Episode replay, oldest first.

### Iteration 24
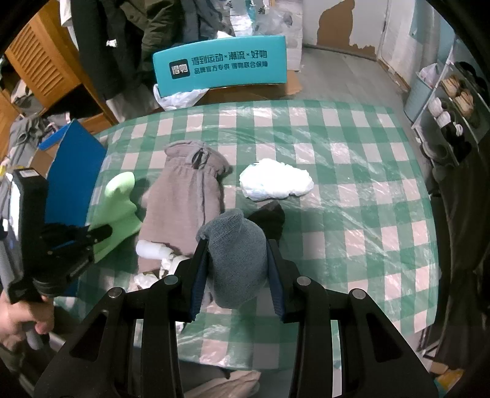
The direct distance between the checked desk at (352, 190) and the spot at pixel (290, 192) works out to 4.0 inches.
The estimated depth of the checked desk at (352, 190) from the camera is 9.3 inches.
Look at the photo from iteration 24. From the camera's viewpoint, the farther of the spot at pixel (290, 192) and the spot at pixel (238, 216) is the spot at pixel (290, 192).
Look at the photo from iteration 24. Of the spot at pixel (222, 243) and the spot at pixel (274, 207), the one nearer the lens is the spot at pixel (222, 243).

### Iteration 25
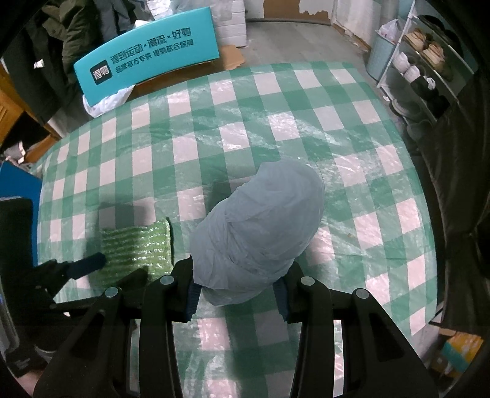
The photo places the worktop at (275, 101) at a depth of 8.3 inches.
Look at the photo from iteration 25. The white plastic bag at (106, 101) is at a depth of 13.0 inches.
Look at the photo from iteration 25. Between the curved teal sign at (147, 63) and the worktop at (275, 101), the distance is 12.4 inches.
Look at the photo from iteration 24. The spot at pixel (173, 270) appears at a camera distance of 6.4 inches.
